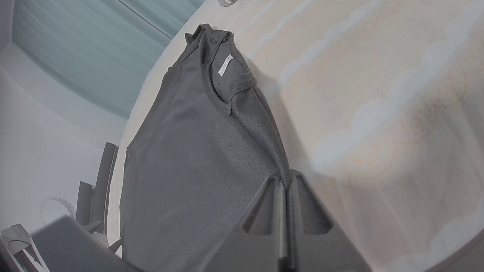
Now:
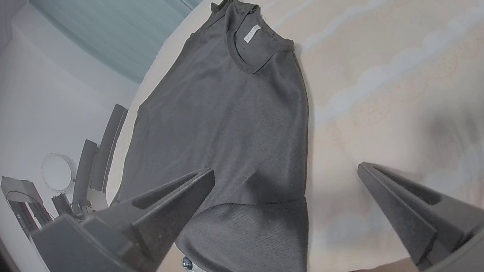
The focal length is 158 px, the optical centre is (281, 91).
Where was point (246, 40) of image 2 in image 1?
[220, 73]
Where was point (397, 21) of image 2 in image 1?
[387, 35]
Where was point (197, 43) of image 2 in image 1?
[175, 78]
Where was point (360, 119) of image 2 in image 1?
[359, 172]
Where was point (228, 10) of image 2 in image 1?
[202, 40]
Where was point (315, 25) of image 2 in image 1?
[292, 51]
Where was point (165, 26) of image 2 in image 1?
[147, 57]
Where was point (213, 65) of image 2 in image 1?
[190, 104]
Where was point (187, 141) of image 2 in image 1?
[173, 193]
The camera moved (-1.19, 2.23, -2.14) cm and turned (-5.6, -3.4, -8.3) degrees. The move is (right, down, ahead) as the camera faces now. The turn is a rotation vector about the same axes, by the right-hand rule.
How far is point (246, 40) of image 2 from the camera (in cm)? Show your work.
Same point in image 1: (220, 73)
Lens distortion: small
Without the rotation = (220, 73) rotated by (5.6, 3.4, 8.3) degrees = (234, 50)
Parallax in x = 234 − 246 = -12 px
Pixels from centre = 234 − 281 = -47 px
Depth = (focal length × move right − pixels from centre × move ahead) / parallax = (158 × (-1.19) − (-47) × (-2.14)) / (-12) = (-188.02 − 100.58) / (-12) = -288.6 / (-12) = 24.1 cm
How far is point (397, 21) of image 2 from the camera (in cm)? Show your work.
Same point in image 1: (387, 35)
Lens distortion: too large to triangulate
Depth ≈ 11.1 cm
